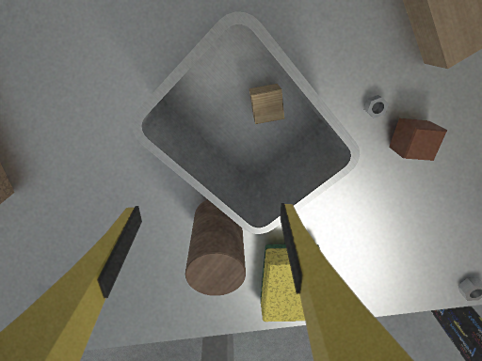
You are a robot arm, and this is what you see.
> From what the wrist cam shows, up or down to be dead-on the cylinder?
down
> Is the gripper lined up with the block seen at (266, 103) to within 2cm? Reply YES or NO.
NO
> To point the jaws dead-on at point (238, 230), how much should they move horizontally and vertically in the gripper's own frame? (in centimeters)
right: 1; down: 11
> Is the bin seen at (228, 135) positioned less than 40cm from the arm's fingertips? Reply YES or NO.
YES
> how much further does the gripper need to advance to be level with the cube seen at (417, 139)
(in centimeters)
15
